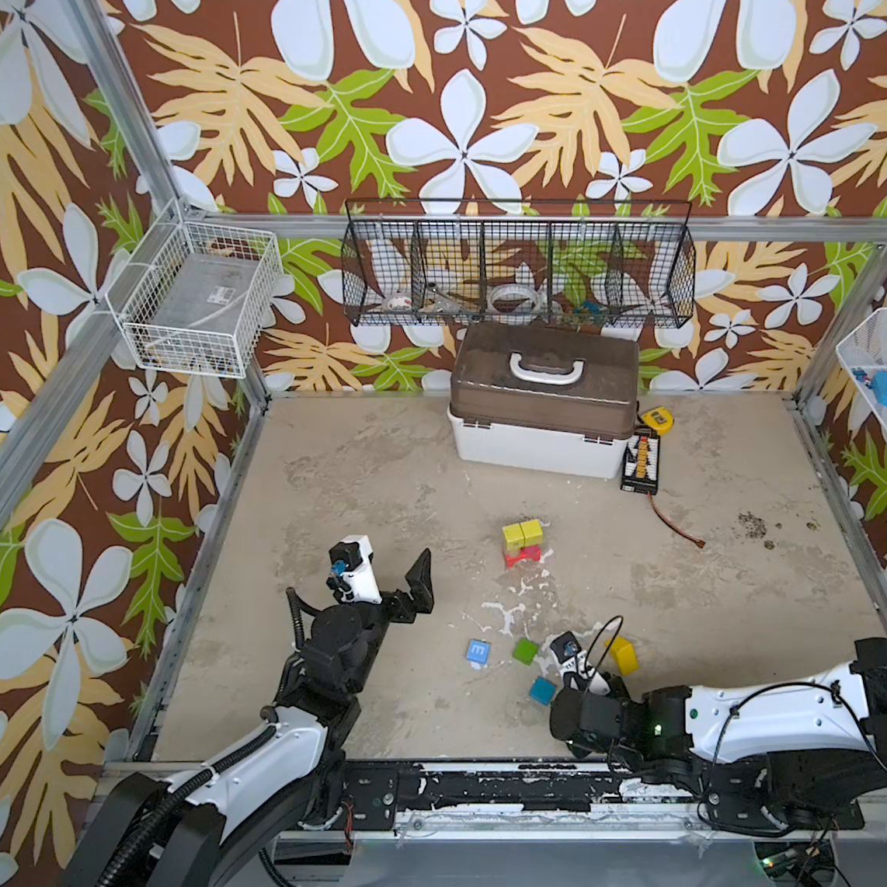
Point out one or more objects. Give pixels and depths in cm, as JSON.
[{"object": "red wood block", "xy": [526, 552], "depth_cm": 94.9}, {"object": "yellow-green small cube", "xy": [532, 531], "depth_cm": 91.9}, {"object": "blue letter cube", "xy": [478, 649], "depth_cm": 86.9}, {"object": "brown lid storage box", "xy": [555, 400], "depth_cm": 93.5}, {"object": "black wire basket", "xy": [419, 261], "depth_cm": 98.3}, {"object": "black battery pack", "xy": [639, 459], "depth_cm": 109.8}]
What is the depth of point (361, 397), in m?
1.26
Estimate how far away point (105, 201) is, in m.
0.78
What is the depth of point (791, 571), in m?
0.97
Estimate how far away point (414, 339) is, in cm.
116.1
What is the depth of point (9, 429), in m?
0.62
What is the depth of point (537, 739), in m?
0.81
